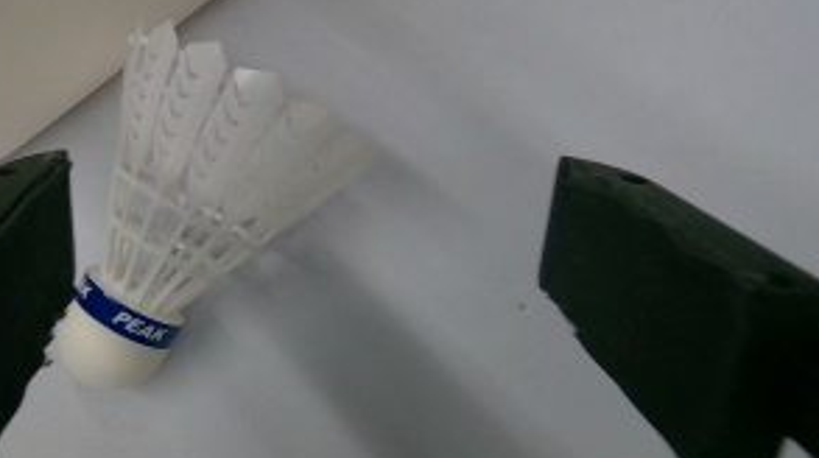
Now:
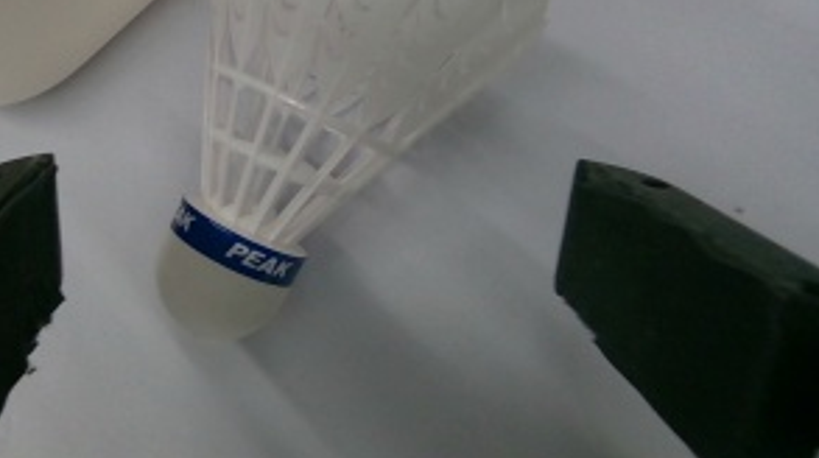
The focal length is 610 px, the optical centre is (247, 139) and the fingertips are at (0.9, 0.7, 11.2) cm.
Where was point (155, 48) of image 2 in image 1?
[87, 135]
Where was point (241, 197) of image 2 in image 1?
[130, 274]
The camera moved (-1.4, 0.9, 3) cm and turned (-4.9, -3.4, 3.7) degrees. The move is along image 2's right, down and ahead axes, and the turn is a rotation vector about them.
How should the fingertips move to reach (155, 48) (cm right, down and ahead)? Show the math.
Same point in image 1: (87, 135)
Lens distortion: small
Corrected for the turn = (87, 135) rotated by (4.9, 3.4, -3.7) degrees = (123, 92)
Disparity in y = 92 - 48 = 44 px
Pixels from centre = 92 - 139 = -47 px
Depth = (focal length · move down - pixels from centre · move ahead) / disparity = (610 · 0.9 - (-47) · 3) / 44 = (549 - (-141)) / 44 = 690 / 44 = 15.7 cm
Right of the camera = (x - centre x) · depth / focal length = (155 - 247) · 15.7 / 610 = -2.4 cm
Down from the camera = (y - centre y) · depth / focal length = (48 - 139) · 15.7 / 610 = -2.3 cm
From the fingertips = (right, down, depth) - fingertips = (-2.4, -2.3, 15.7) - (0.9, 0.7, 11.2) = (-3.3, -3.0, 4.5) cm
Between the fingers? no
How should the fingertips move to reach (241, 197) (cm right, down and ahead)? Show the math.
Same point in image 1: (130, 274)
Lens distortion: small
Corrected for the turn = (130, 274) rotated by (4.9, 3.4, -3.7) degrees = (176, 225)
Disparity in x = 176 - 241 = -65 px
Pixels from centre = 176 - 247 = -71 px
Depth = (focal length · move right - pixels from centre · move ahead) / disparity = (610 · (-1.4) - (-71) · 3) / (-65) = (-854 - (-213)) / (-65) = -641 / (-65) = 9.9 cm
Right of the camera = (x - centre x) · depth / focal length = (241 - 247) · 9.9 / 610 = -0.1 cm
Down from the camera = (y - centre y) · depth / focal length = (197 - 139) · 9.9 / 610 = 0.9 cm
From the fingertips = (right, down, depth) - fingertips = (-0.1, 0.9, 9.9) - (0.9, 0.7, 11.2) = (-1.0, 0.2, -1.3) cm
Between the fingers? yes
